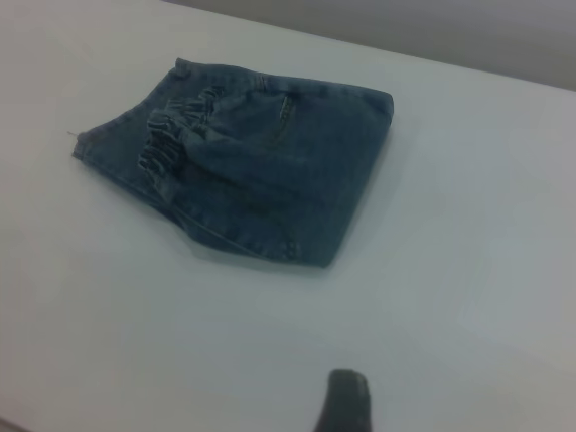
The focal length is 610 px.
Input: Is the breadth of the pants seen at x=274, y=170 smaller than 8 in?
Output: no
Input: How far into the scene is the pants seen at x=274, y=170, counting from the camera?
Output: The pants seen at x=274, y=170 sits about 58.1 cm away.
